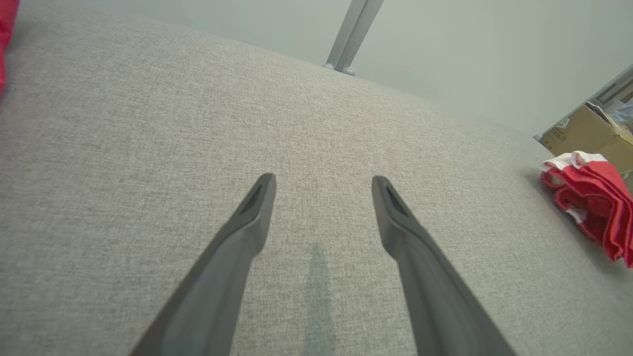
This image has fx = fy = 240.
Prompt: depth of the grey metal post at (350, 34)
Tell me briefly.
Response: Around 547 mm.

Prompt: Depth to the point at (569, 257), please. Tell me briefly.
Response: The camera is 230 mm from the point at (569, 257).

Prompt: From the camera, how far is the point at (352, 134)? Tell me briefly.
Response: The camera is 215 mm from the point at (352, 134).

